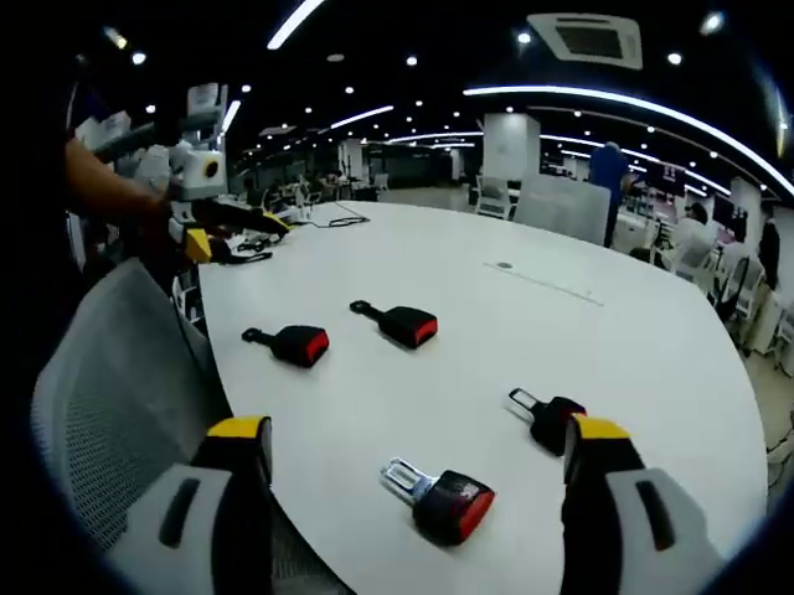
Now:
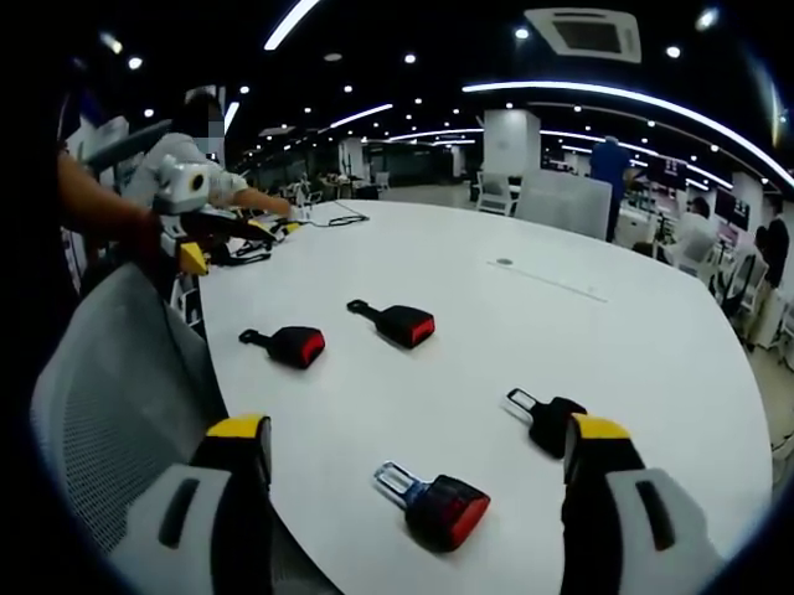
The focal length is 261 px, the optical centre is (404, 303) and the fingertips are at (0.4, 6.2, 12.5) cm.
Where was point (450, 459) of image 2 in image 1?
[454, 453]
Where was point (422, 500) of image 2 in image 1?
[429, 495]
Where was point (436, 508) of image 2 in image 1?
[442, 503]
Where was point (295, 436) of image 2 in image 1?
[300, 435]
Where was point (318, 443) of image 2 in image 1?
[323, 441]
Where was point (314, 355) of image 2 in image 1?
[318, 354]
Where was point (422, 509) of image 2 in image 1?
[429, 504]
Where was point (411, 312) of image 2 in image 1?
[414, 314]
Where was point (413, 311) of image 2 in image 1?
[416, 312]
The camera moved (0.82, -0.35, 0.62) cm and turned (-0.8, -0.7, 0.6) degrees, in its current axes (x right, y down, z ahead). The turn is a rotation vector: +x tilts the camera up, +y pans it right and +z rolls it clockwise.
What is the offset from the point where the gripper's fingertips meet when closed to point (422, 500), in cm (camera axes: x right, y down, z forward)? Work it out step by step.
Match in image 1: (429, 495)
Lens distortion: too large to triangulate
Depth ≈ 14.3 cm
Right of the camera ≈ 1.3 cm
Down from the camera ≈ 13.7 cm
Offset = (right, down, depth) - fingertips = (1.3, 13.7, 14.3) - (0.4, 6.2, 12.5) = (0.9, 7.5, 1.8) cm
If I closed now, would that point be between the fingertips? no
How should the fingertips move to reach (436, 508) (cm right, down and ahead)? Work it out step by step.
Match in image 1: (442, 503)
Lens distortion: too large to triangulate
Depth ≈ 13.4 cm
Right of the camera ≈ 2.1 cm
Down from the camera ≈ 13.9 cm
Offset = (right, down, depth) - fingertips = (2.1, 13.9, 13.4) - (0.4, 6.2, 12.5) = (1.7, 7.7, 0.9) cm
If I closed now, would that point be between the fingertips? no
